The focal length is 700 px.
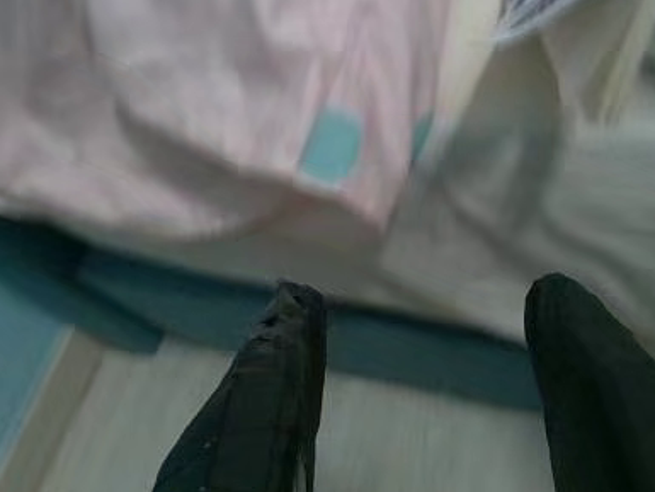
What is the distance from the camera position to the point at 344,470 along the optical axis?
0.689 meters

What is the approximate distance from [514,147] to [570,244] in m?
0.061

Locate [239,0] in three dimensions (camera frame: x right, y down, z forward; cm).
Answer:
(-3.4, -9.6, 27.5)

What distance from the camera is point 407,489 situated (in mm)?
660

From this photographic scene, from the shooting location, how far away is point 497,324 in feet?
1.335

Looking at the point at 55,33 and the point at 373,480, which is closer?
the point at 55,33

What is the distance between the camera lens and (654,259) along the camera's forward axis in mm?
310

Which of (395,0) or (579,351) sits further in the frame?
(395,0)

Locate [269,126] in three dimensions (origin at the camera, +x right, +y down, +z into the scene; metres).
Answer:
(-0.022, -0.047, 0.278)

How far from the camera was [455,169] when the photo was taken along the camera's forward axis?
313 millimetres

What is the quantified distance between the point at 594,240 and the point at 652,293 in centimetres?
4.5

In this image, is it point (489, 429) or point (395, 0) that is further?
point (489, 429)

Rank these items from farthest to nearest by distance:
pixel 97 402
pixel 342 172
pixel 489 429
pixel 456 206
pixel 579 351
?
pixel 97 402 → pixel 489 429 → pixel 456 206 → pixel 342 172 → pixel 579 351

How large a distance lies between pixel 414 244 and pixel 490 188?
6.3 centimetres

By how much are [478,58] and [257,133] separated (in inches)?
4.17

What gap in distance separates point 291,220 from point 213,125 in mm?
64

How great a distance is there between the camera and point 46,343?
811 mm

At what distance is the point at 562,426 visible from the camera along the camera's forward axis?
86 mm

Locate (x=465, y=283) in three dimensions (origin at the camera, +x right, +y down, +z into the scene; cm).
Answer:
(7.6, 2.1, 38.3)

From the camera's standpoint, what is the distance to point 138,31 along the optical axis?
300mm

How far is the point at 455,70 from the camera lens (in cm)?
31.0

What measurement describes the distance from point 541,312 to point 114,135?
31.5 centimetres

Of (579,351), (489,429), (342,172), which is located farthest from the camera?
(489,429)
